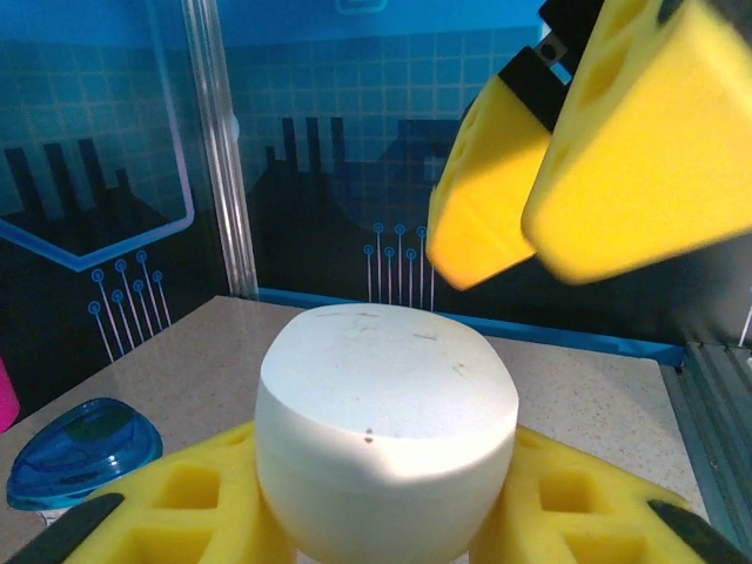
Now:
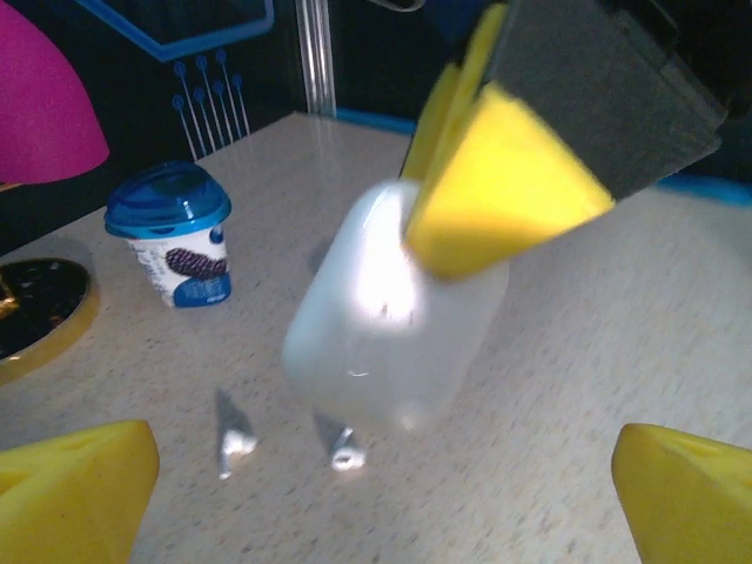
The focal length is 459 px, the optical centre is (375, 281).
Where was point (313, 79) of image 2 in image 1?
[234, 263]
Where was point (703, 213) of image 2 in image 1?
[609, 370]
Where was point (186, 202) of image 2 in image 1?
[112, 456]
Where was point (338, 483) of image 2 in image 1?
out of view
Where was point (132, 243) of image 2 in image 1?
[43, 514]
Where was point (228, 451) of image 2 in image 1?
out of view
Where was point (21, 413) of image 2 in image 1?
out of view
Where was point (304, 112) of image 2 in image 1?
[227, 294]
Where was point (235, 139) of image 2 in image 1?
[156, 332]
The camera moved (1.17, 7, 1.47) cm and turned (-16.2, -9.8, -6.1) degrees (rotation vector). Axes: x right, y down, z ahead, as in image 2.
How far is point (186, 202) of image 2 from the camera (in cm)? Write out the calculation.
Same point in image 1: (112, 456)
Lens distortion: small
Corrected for the turn = (112, 456) rotated by (16.2, 9.8, 6.1) degrees = (210, 290)
Parallax in y = 290 - 202 = 88 px
Pixels from centre = 290 - 281 = 9 px
Depth = (focal length * move down - pixels from centre * move ahead) / parallax = (459 * 7 - 9 * 1.47) / 88 = (3213 - 13.23) / 88 = 3199.77 / 88 = 36.4 cm
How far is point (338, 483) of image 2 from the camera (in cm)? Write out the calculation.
Same point in image 1: out of view, so can't triangulate
Estimated depth ≈ 29.0 cm
